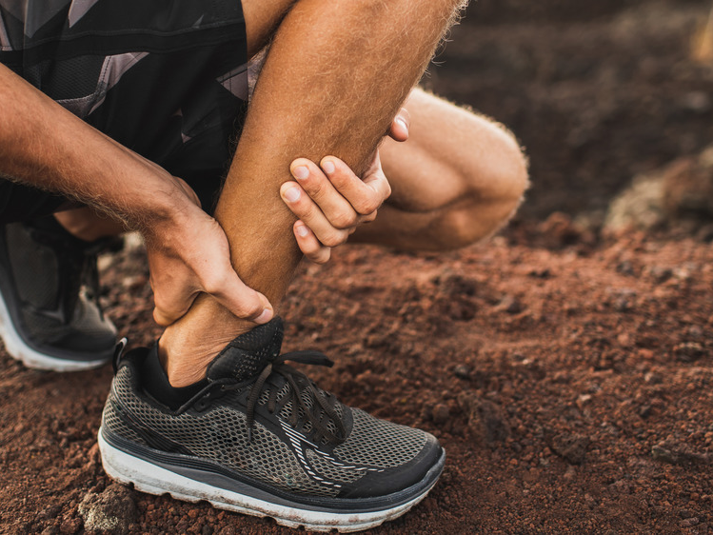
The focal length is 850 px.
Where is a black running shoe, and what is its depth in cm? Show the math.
Location: (262, 442)
Endpoints: (108, 407), (436, 479)
Span in pixels = √((436 - 108)² + (479 - 407)²) = 336 px
Real span ≈ 27.5 cm
Distance from the camera = focal length × real span / span in pixels = 850 × 27.5 / 336 = 69.6 cm
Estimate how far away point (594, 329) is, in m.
0.911
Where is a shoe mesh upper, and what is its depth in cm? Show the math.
Location: (266, 443)
Endpoints: (103, 414), (417, 454)
Span in pixels = √((417 - 103)² + (454 - 414)²) = 317 px
Real span ≈ 25.9 cm
Distance from the camera = focal length × real span / span in pixels = 850 × 25.9 / 317 = 69.4 cm
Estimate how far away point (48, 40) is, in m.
0.626
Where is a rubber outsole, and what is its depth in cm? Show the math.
Location: (239, 501)
Endpoints: (108, 472), (405, 512)
Span in pixels = √((405 - 108)² + (512 - 472)²) = 300 px
Real span ≈ 24.8 cm
Distance from the camera = focal length × real span / span in pixels = 850 × 24.8 / 300 = 70.3 cm
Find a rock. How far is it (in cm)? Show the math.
Location: (109, 510)
Endpoints: (80, 514), (135, 505)
Span in pixels = √((135 - 80)² + (514 - 505)²) = 56 px
Real span ≈ 4.6 cm
Distance from the camera = focal length × real span / span in pixels = 850 × 4.6 / 56 = 69.8 cm
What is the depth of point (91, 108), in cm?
65.4
